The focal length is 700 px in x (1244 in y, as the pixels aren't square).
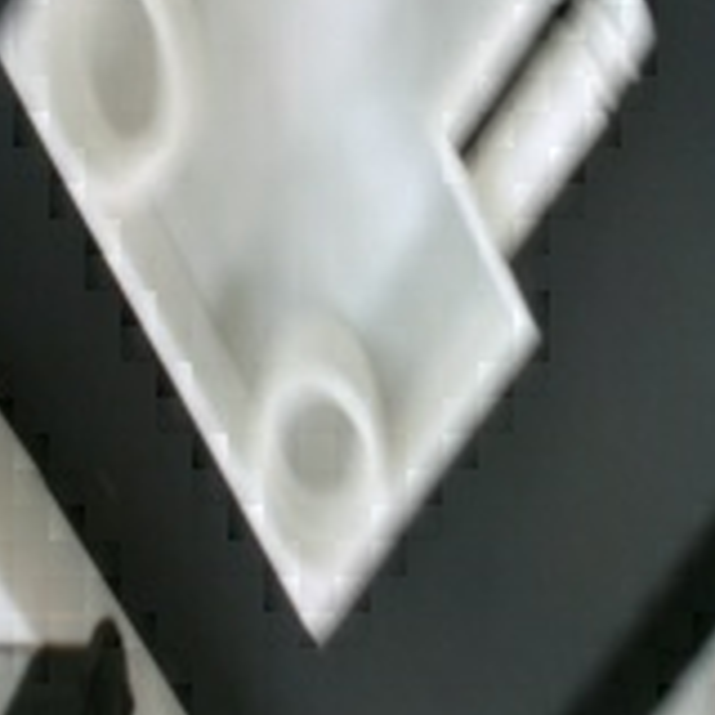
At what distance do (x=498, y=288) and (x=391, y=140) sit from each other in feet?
0.123

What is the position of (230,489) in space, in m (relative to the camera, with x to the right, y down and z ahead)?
(-0.037, 0.021, 0.205)

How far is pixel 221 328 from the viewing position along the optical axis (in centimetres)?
19.9

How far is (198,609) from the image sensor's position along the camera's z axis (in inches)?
8.31

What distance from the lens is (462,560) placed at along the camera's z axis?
0.205 meters

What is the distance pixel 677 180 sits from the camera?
0.610 feet

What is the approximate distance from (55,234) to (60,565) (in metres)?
0.051

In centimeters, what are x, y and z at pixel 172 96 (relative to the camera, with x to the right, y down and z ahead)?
(-4.9, -3.9, 18.6)

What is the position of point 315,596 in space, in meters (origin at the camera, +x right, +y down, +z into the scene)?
(-0.012, 0.039, 0.205)

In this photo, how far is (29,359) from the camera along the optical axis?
0.654 feet

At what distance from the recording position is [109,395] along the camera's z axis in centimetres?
20.1

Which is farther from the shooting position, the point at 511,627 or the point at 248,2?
the point at 511,627

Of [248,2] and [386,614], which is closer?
[248,2]

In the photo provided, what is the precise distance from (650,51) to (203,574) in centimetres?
14.8

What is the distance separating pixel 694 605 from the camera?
208 millimetres

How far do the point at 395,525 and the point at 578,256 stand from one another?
0.066 meters

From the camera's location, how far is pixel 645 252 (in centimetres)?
18.9

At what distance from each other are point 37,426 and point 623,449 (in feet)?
0.542

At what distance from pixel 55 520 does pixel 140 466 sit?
0.081 ft

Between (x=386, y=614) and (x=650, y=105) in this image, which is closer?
(x=650, y=105)

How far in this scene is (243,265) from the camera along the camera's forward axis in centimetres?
19.6
